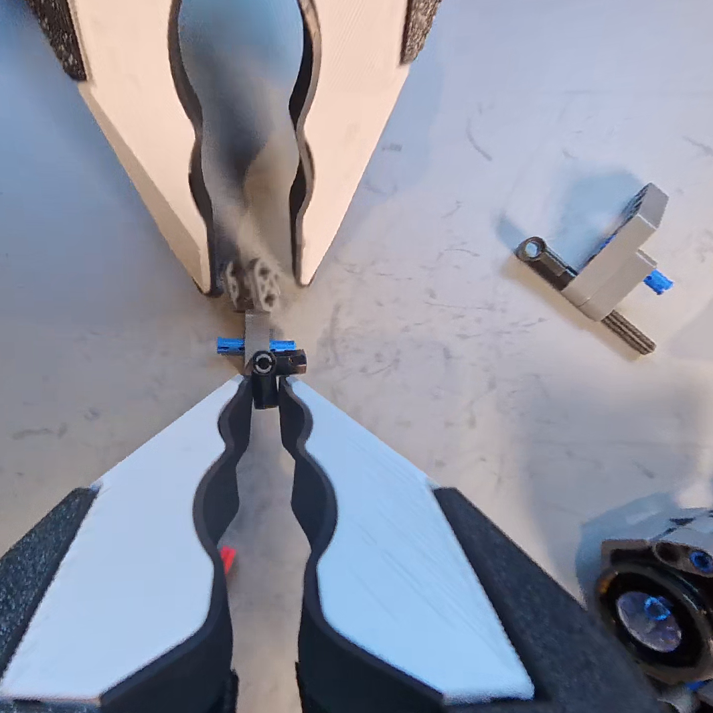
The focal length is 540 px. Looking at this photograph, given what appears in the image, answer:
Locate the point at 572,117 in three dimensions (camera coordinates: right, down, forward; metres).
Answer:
(0.072, -0.080, 0.220)

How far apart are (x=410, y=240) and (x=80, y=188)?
0.363 feet

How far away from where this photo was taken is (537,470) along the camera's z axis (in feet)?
0.590

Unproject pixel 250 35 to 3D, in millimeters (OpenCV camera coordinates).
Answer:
(-40, -109, 204)

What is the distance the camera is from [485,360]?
18.7 cm

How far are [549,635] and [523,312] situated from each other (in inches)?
5.39

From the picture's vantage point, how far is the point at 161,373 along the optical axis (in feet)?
0.536

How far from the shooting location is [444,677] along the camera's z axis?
62 millimetres

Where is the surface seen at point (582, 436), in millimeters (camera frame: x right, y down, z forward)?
(70, 29, 186)

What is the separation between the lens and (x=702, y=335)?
0.206 meters

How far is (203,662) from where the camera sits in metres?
0.062

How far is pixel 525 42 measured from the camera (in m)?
0.226

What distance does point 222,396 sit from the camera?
0.118 metres

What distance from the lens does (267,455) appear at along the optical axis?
16.3 centimetres
